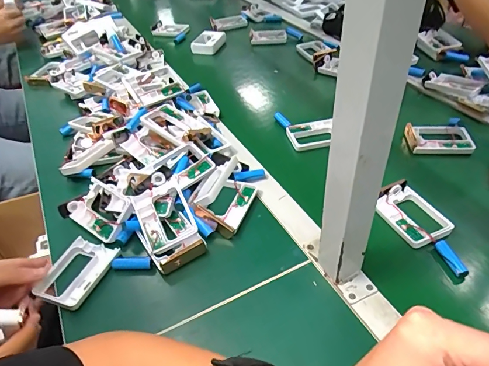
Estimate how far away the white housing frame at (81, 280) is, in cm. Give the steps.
Endpoints: (99, 244), (52, 304)
Physical span ≈ 9.6 cm
Apparent span = √((99 - 52)² + (304 - 244)²) = 76 px
Focal length ≈ 380 px
Depth = focal length · physical span / apparent span = 380 · 9.6 / 76 = 48.0 cm
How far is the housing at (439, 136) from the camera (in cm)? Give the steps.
Endpoints: (404, 138), (472, 140)
Physical span ≈ 11.5 cm
Apparent span = √((472 - 404)² + (140 - 138)²) = 68 px
Depth = focal length · physical span / apparent span = 380 · 11.5 / 68 = 64.3 cm
